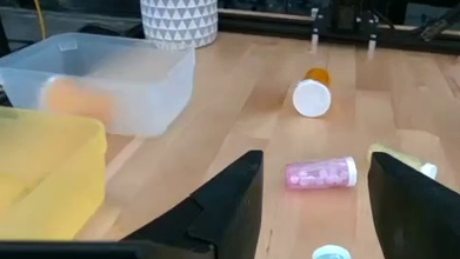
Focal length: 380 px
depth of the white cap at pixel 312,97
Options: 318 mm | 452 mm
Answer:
452 mm
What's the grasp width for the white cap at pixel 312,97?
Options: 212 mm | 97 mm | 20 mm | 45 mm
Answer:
45 mm
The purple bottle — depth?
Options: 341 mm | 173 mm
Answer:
341 mm
